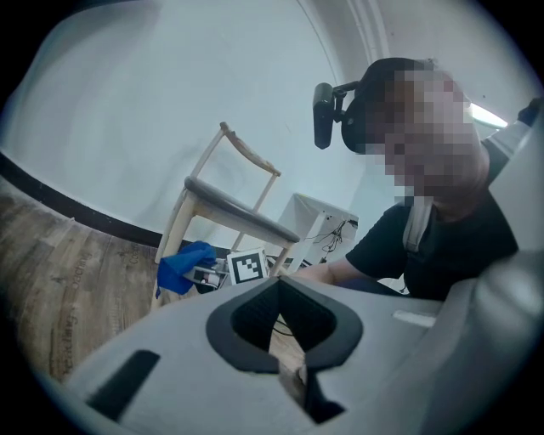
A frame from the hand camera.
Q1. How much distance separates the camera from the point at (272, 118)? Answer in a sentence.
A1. The depth is 74.2 cm.

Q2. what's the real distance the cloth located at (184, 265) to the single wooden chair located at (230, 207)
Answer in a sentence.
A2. My estimate is 14.7 cm.

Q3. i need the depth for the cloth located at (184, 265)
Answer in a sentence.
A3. It's roughly 20.5 cm from the lens.

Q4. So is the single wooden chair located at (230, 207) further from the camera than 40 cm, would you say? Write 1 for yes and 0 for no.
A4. 0

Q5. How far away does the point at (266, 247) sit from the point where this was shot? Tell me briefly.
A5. 123.8 cm or so.

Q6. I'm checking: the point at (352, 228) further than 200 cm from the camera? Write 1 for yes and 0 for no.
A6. 0

